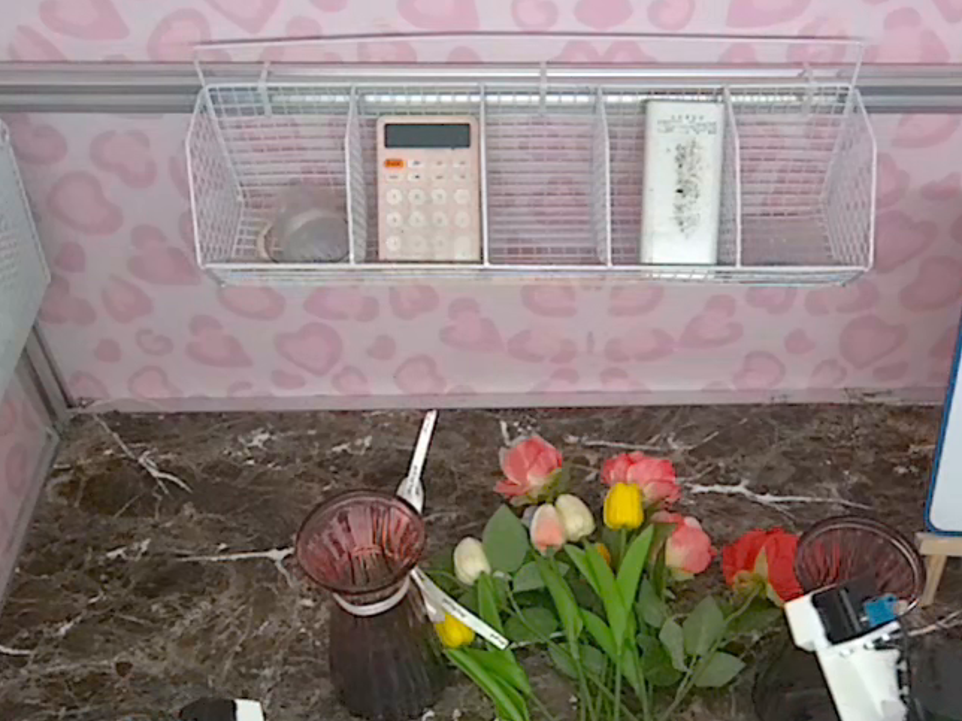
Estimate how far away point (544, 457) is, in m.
1.129
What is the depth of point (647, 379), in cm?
126.7
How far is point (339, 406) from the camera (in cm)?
124.9
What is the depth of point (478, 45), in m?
0.971
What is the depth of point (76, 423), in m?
1.241
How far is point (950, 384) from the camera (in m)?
0.950
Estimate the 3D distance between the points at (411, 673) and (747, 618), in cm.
31.1
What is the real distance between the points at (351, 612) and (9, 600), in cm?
42.1
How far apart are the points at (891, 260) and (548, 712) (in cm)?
57.7
